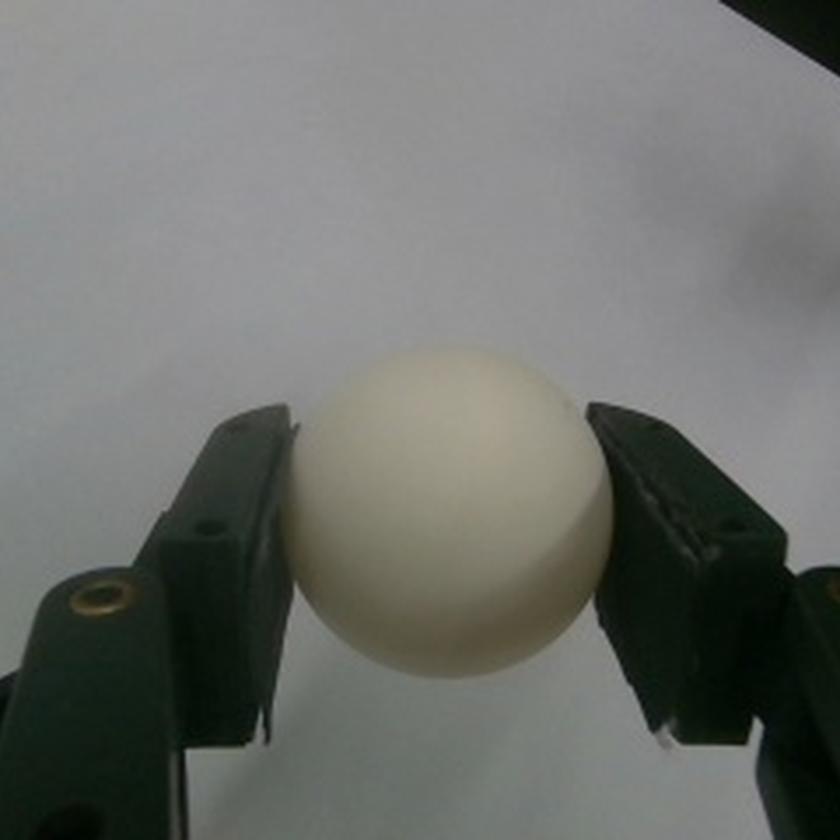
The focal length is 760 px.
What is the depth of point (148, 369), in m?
0.184
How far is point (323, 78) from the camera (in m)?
0.266
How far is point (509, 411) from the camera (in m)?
0.074
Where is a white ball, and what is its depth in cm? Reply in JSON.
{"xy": [449, 481], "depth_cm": 7.0}
